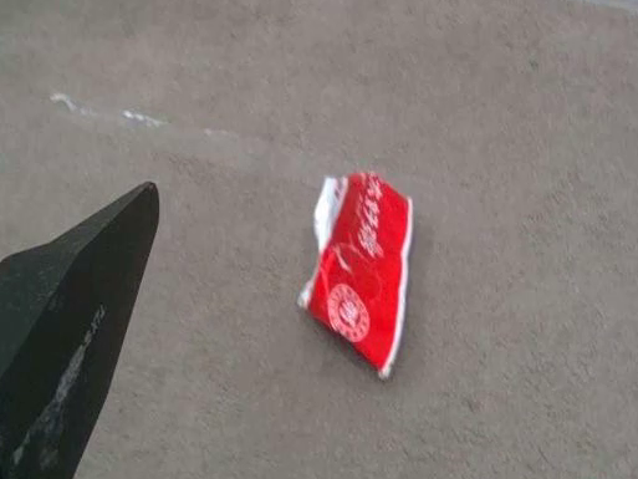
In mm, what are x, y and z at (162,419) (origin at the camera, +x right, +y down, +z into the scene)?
(-122, 106, 495)

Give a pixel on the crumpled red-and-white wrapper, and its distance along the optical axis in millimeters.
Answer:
[360,269], 540 millimeters

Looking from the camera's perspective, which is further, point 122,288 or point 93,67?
point 93,67

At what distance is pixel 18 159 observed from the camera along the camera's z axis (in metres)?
0.667

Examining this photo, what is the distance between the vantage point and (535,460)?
0.483 m

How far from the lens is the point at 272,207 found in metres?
0.643

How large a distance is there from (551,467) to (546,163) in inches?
12.12

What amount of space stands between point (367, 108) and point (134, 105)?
279 millimetres

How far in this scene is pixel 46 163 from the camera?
2.186ft

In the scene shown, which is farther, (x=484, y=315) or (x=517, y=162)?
(x=517, y=162)

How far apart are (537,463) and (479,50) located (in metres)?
0.479

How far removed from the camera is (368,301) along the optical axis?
1.731ft

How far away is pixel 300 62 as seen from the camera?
794mm

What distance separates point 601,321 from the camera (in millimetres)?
566

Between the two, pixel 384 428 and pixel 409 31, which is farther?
pixel 409 31

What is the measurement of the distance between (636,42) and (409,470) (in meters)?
0.660

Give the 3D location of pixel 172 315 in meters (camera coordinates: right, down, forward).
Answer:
(-0.129, 0.050, 0.555)

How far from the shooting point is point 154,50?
796mm
